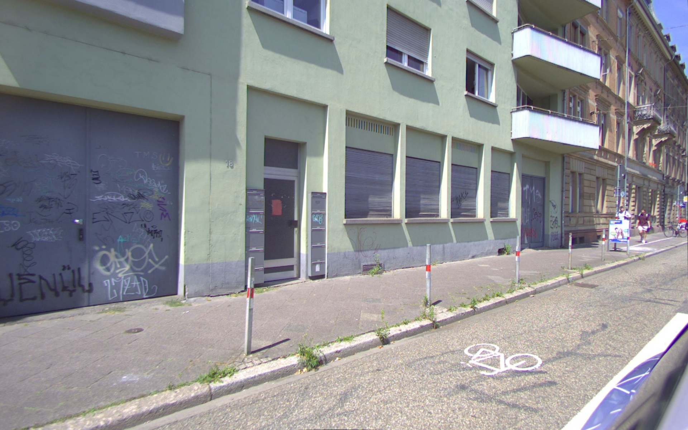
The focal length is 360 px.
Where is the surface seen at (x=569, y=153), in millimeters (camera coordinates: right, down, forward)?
(10413, -2509, 16063)

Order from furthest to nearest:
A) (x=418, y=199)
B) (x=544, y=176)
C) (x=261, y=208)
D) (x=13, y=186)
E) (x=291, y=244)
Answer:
(x=544, y=176) > (x=418, y=199) > (x=291, y=244) > (x=261, y=208) > (x=13, y=186)

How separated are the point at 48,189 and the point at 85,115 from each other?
3.61 ft

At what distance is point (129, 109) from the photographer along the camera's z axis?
5.33 meters

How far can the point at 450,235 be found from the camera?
33.6 ft

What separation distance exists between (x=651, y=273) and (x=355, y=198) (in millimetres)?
7917

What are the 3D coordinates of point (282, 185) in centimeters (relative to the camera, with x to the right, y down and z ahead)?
(-113, -48, 708)

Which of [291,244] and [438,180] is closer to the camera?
[291,244]

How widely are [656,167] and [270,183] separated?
110 feet

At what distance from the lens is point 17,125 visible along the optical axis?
15.0ft

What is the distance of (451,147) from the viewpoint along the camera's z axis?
33.6ft

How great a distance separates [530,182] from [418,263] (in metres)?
7.51

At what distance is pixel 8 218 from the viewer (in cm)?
454

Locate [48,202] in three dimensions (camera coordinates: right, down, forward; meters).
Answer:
(-3.90, -0.11, 4.78)

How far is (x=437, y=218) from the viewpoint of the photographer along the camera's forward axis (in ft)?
31.8

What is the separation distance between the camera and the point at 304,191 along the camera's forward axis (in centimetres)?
733

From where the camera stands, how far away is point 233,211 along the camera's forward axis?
6132mm

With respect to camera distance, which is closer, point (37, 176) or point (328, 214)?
point (37, 176)

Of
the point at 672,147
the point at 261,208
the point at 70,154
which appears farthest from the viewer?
the point at 672,147

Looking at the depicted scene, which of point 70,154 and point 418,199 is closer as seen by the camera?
point 70,154

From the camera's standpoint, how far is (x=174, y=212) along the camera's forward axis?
5784 mm

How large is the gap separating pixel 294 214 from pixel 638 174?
2739cm

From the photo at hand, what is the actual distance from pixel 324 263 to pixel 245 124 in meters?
3.05
